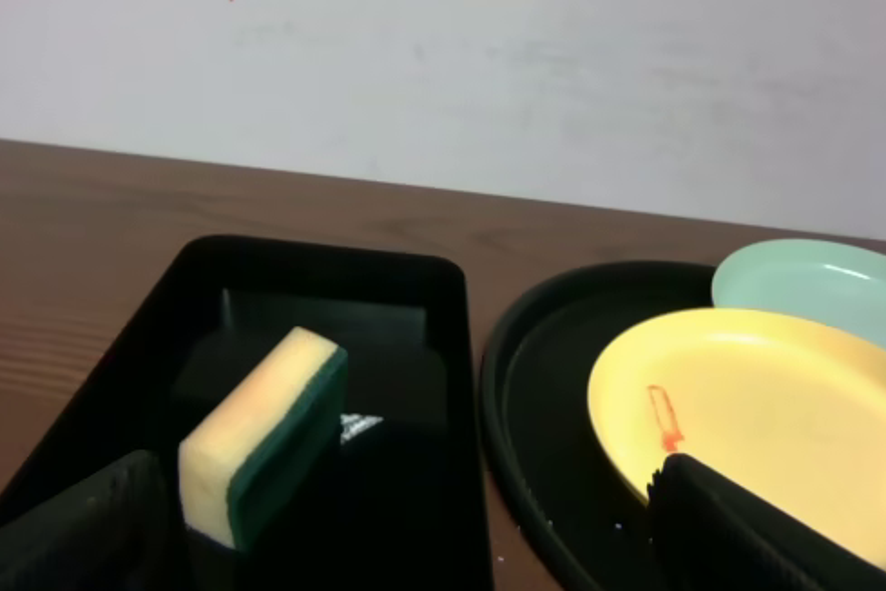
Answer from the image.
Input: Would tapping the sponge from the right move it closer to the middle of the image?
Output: no
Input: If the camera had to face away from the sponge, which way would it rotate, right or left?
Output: right
